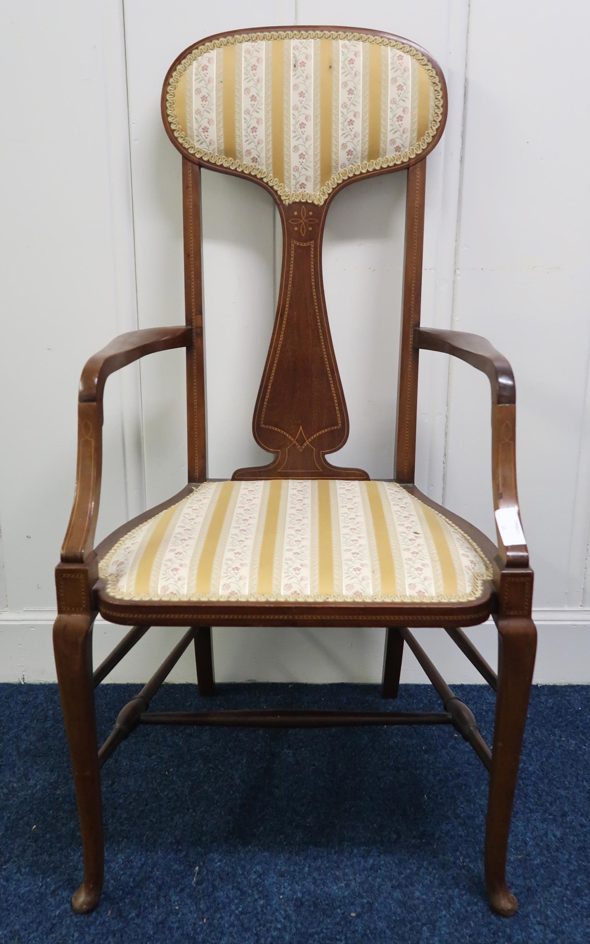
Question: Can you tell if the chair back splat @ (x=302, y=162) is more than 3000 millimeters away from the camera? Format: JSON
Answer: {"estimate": false}

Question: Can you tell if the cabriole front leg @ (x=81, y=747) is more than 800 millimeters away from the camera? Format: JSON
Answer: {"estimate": true}

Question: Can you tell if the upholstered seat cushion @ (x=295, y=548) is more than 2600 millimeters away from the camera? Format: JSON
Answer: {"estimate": false}

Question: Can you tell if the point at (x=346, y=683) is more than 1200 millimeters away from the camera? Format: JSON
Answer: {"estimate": true}

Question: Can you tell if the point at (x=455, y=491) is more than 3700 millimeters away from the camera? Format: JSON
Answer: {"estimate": false}

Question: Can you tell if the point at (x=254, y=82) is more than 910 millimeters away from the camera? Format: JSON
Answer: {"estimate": true}

